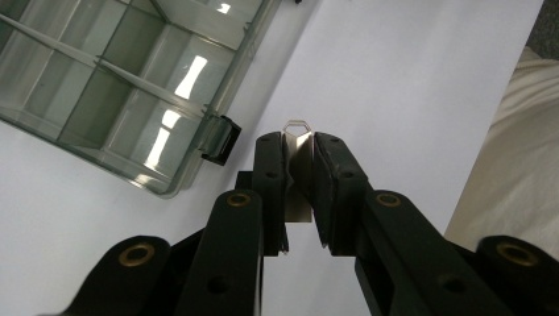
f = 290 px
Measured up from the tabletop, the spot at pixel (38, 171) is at 0.0 centimeters.
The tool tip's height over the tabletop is 7.1 centimeters.
